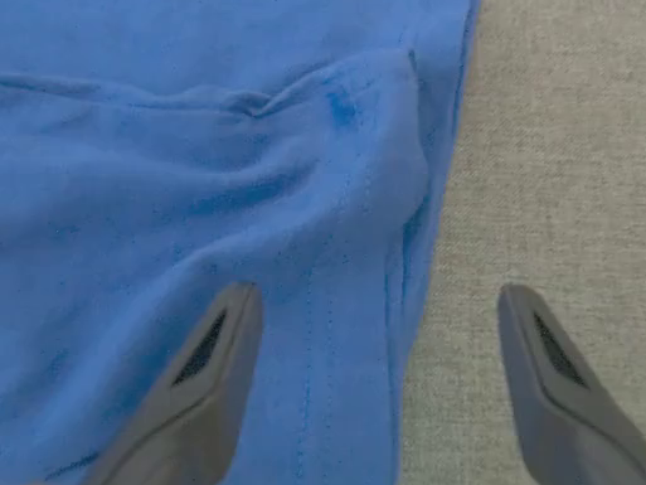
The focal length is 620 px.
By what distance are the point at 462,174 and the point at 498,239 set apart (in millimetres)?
21

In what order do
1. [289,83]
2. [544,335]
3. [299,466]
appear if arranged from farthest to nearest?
[289,83] → [299,466] → [544,335]

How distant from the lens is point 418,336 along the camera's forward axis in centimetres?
15.5

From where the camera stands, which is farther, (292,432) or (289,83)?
(289,83)

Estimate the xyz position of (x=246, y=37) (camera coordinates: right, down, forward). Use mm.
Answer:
(-22, -59, 185)

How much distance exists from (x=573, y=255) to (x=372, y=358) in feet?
0.208

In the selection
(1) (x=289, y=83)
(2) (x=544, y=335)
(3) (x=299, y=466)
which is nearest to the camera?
(2) (x=544, y=335)

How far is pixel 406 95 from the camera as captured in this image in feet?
0.524

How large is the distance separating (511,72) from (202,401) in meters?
0.144

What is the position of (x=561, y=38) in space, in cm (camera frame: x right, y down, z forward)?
(7.4, -6.4, 19.0)

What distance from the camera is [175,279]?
144 mm

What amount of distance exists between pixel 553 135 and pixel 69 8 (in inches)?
5.66

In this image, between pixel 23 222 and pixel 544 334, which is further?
pixel 23 222

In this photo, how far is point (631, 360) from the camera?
15.3 cm

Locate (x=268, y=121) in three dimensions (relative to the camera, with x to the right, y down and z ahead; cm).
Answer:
(-1.4, -3.2, 16.8)

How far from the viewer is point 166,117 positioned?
163mm

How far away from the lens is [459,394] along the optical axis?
150 millimetres

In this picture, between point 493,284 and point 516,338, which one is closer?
point 516,338

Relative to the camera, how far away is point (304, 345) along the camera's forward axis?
5.79 inches

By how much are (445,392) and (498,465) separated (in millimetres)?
21

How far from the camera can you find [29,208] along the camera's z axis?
14.6 centimetres

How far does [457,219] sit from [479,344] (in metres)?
0.034

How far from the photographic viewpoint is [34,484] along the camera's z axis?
132mm
